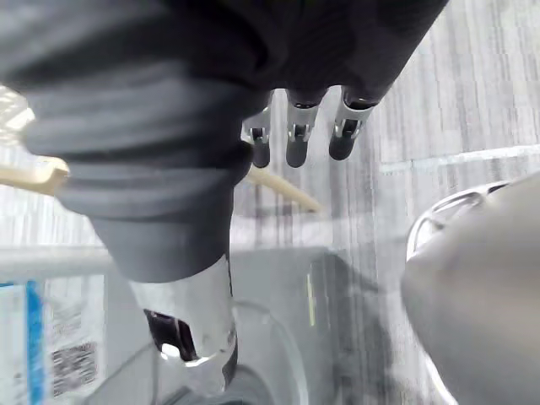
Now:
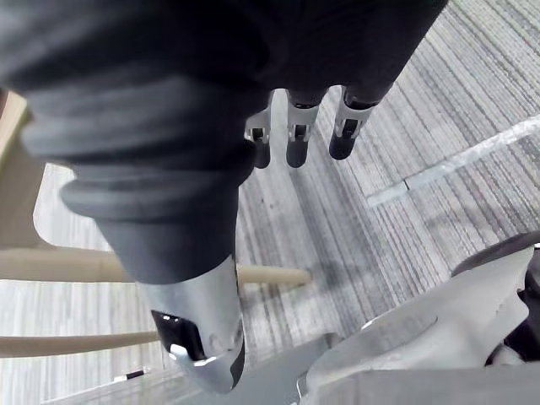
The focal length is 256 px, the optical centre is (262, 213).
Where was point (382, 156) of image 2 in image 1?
[405, 137]
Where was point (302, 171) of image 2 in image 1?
hidden
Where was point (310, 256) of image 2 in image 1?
[324, 194]
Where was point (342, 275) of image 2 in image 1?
[344, 212]
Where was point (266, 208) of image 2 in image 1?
hidden
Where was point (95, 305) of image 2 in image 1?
hidden
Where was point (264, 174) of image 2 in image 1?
hidden
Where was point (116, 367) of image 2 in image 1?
hidden
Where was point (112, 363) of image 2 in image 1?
hidden
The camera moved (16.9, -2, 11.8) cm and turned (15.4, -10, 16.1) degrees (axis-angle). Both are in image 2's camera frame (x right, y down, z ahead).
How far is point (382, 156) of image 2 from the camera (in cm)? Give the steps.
In image 1: (405, 137)
Lens distortion: small
Corrected for the turn = (405, 137) rotated by (-15.4, 10, -16.1) degrees = (438, 159)
Parallax in x = 438 − 382 = 56 px
Pixels from centre = 438 − 262 = 176 px
Depth = (focal length × move right − pixels from centre × move ahead) / parallax = (256 × 16.9 − 176 × 11.8) / 56 = (4326.4 − 2076.8) / 56 = 2249.6 / 56 = 40.2 cm
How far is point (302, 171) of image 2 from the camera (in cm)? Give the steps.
In image 1: hidden, so can't triangulate
Estimated depth ≈ 49.5 cm
